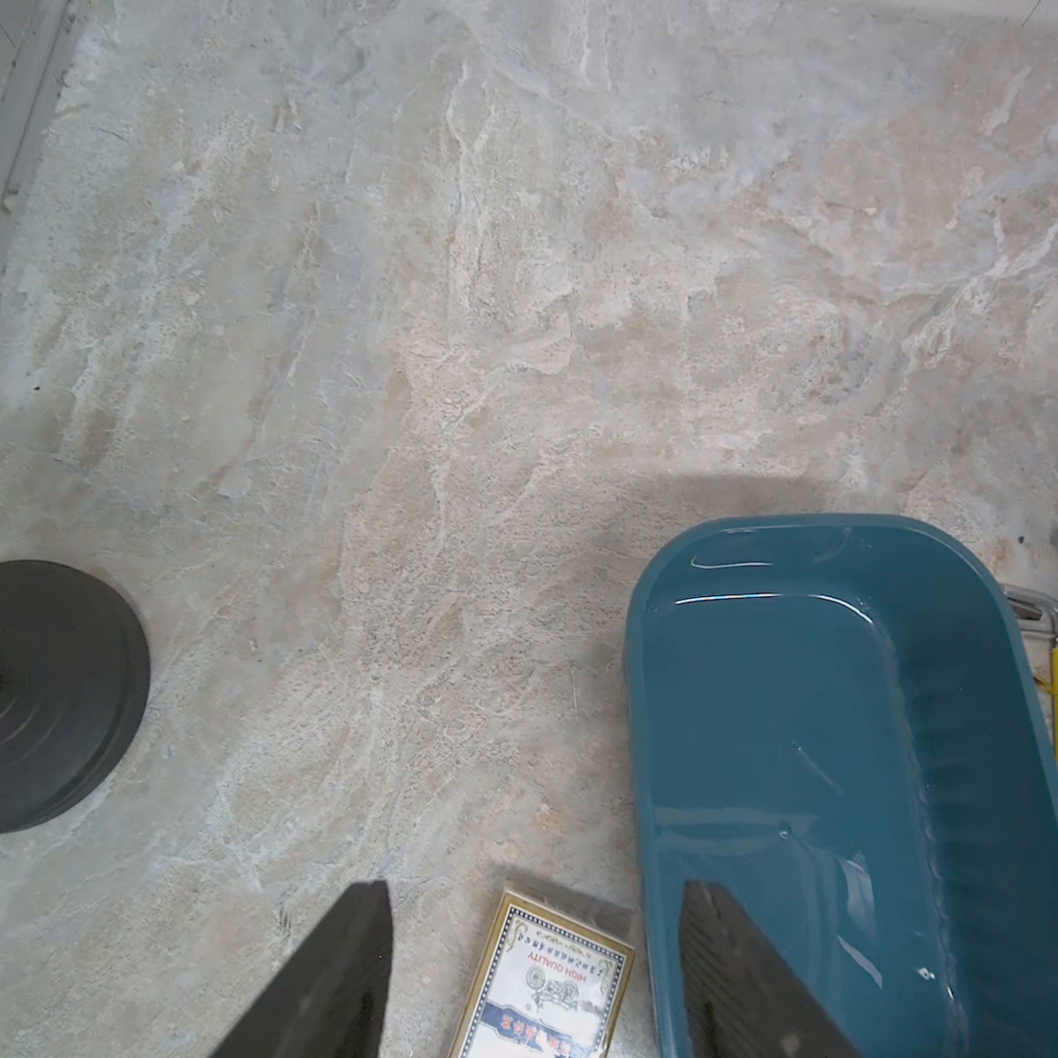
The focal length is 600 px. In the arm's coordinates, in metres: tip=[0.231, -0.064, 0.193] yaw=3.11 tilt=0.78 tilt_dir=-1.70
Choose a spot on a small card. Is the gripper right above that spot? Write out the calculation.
Small card: pixel (555, 971)
Where the gripper would land: (506, 807)
Offset right in the image: about 0.020 m
Offset up in the image: about -0.055 m
Image right, in the arm's axes = (cos(yaw), sin(yaw)) = (cos(3.11), sin(3.11)) = (-1.000, 0.032)
Image up, in the arm's axes = (-sin(yaw), cos(yaw)) = (-0.032, -1.000)
Move = offset right * image right + offset up * image up = 0.020 * (-1.000, 0.032) + (-0.055) * (-0.032, -1.000) = (-0.018, 0.056) m
Goal = tip + move = (0.231, -0.064) + (-0.018, 0.056) = (0.213, -0.008) m
Distance to move = sqrt((-0.018)^2 + 0.056^2) = 0.059 m
Lined up (within 0.02 m)? 0.059 >= 0.02, so no
